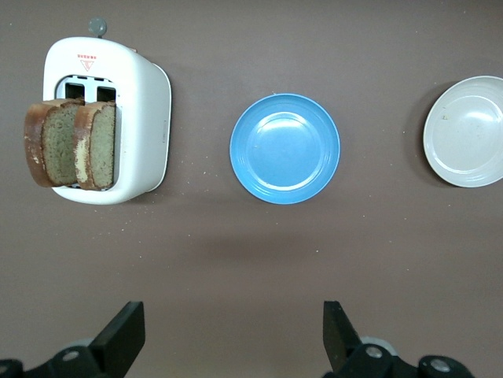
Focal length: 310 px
- hey, could you tell me where the brown crusted bread slice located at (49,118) is compared to the gripper's fingertips? i'd like x, y, z in millimetres, with the camera's axes being x forward, y right, z down.
= (177, -221, -146)
